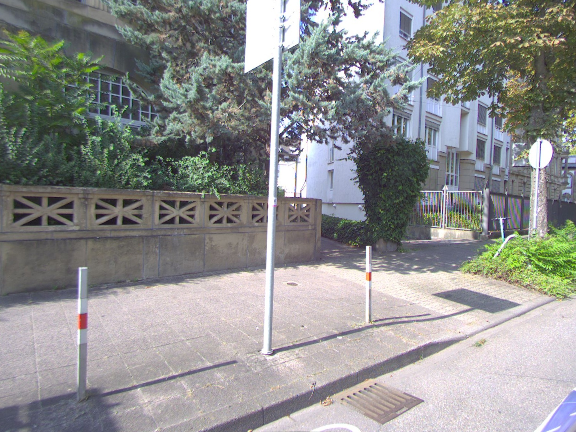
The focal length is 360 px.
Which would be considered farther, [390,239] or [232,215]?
[390,239]

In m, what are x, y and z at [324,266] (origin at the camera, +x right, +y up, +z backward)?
(0.79, -1.03, -7.52)

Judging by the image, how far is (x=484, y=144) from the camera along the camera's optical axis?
95.9 ft

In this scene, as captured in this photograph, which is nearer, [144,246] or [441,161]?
[144,246]

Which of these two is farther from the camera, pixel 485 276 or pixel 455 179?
pixel 455 179

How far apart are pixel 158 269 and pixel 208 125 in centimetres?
245

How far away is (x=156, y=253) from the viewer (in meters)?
5.88

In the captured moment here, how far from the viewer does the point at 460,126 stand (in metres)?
25.1

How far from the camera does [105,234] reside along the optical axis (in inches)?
212

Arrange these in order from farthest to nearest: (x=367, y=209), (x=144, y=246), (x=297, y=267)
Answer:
(x=367, y=209) → (x=297, y=267) → (x=144, y=246)

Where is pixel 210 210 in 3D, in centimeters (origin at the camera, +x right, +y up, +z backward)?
(-140, 9, -654)

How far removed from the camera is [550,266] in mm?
7152

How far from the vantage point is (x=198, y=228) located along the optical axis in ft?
20.7

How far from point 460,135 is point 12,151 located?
26.4 m

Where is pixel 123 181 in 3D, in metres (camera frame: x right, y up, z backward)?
(-2.67, 0.54, -5.89)

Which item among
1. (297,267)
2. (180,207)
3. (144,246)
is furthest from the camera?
(297,267)

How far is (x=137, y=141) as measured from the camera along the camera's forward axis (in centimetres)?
689

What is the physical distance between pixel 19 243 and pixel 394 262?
23.1ft

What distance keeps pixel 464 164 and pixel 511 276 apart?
22789mm

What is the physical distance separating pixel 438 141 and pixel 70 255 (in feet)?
79.9

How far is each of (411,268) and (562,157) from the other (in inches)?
1959

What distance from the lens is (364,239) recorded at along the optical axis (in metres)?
10.6

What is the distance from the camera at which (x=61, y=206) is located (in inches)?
206
